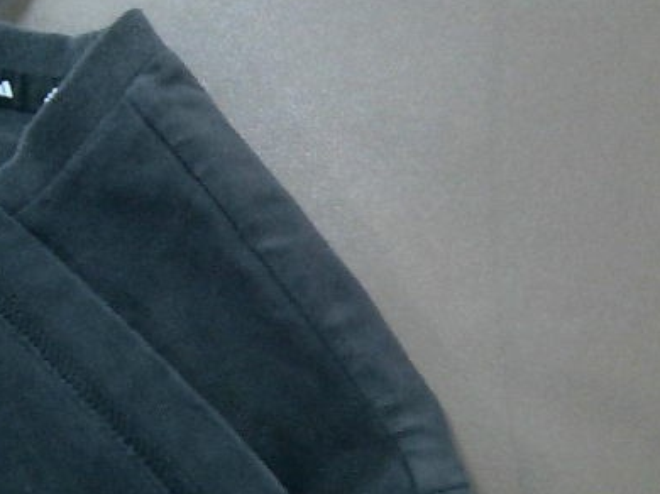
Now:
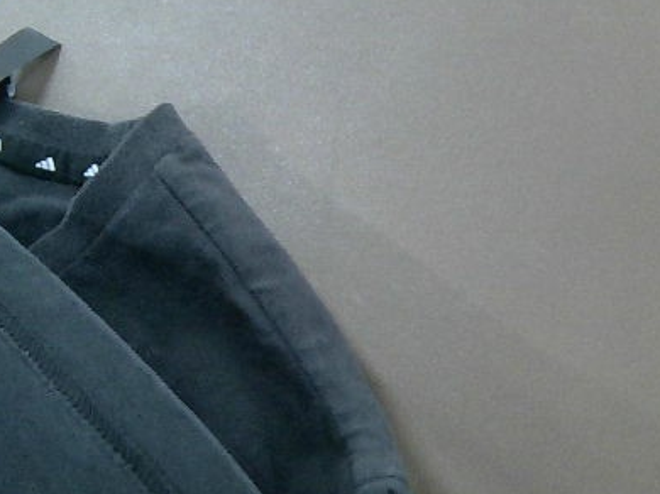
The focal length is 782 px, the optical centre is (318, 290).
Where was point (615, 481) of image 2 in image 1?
out of view
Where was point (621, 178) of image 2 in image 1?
out of view
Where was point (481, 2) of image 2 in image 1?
out of view
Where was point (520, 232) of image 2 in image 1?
out of view
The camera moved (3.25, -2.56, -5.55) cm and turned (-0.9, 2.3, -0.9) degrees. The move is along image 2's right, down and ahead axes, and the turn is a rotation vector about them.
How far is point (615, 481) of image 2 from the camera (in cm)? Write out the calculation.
Same point in image 1: out of view, so can't triangulate
Estimated depth: about 20.5 cm
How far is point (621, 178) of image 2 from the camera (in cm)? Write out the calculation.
Same point in image 1: out of view, so can't triangulate
Estimated depth: about 22.6 cm
